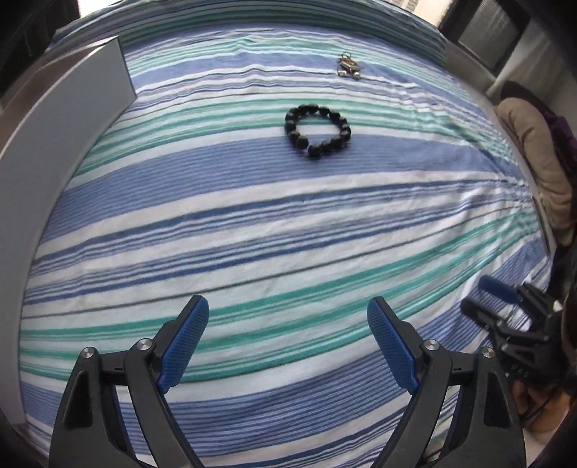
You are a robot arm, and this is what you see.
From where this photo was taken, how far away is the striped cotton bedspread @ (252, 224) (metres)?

0.16 m.

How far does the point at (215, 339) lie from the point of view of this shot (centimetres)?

13 cm.

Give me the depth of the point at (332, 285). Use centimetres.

15 cm.

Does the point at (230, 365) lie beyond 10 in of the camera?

Nope.

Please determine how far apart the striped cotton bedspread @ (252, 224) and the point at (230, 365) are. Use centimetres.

10 cm.

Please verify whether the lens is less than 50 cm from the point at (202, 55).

Yep.

